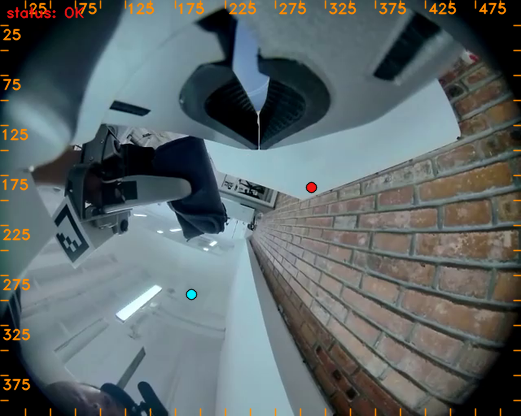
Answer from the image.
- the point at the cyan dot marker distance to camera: 237.4 cm.
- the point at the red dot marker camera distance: 58.9 cm.
